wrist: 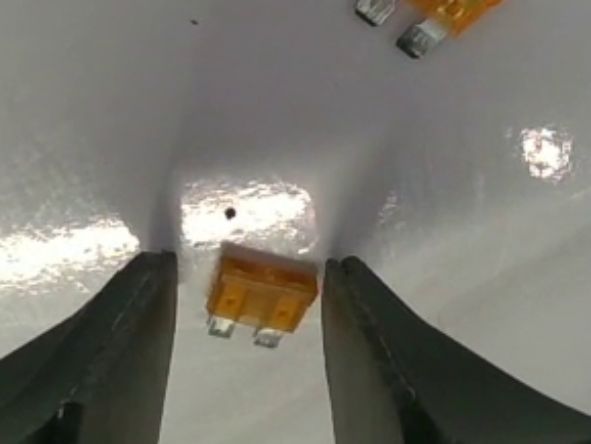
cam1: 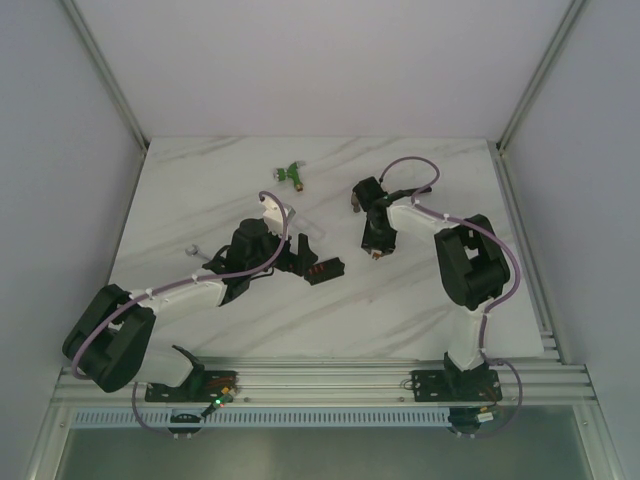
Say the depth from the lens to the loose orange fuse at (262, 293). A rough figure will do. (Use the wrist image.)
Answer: ~151 mm.
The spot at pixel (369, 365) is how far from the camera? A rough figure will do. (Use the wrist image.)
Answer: ~95 mm.
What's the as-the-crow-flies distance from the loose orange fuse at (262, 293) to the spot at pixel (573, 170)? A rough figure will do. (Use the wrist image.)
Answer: ~60 mm.
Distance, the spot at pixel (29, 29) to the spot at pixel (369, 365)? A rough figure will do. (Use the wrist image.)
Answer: ~74 mm.
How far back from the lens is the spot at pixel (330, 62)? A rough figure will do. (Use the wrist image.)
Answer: ~129 mm.
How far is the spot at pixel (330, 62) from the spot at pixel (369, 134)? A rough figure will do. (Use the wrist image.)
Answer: ~15 mm.
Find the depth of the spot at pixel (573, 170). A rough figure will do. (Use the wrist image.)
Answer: ~143 mm.
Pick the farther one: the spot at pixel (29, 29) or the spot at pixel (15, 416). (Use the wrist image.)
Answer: The spot at pixel (29, 29).
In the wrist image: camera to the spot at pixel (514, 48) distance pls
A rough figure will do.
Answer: ~129 mm.
